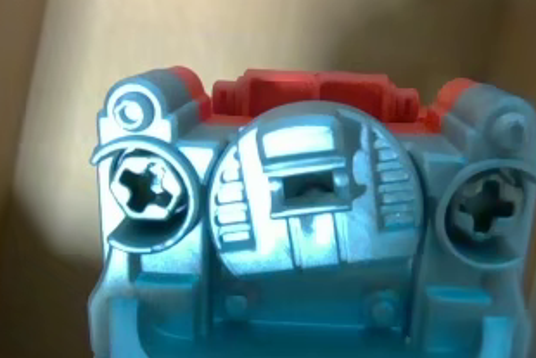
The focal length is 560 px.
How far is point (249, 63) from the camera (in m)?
0.219
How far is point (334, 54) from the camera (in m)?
0.217
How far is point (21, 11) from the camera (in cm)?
20.5
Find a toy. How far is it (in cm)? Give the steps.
Position in the image: (312, 270)
Edges: (90, 305), (524, 310)
Size in pixels = sqrt((524 - 90)^2 + (310 - 305)^2) = 434 px
Actual size ≈ 5.4 cm
Depth = focal length * actual size / size in pixels = 560 * 5.4 / 434 = 7.0 cm
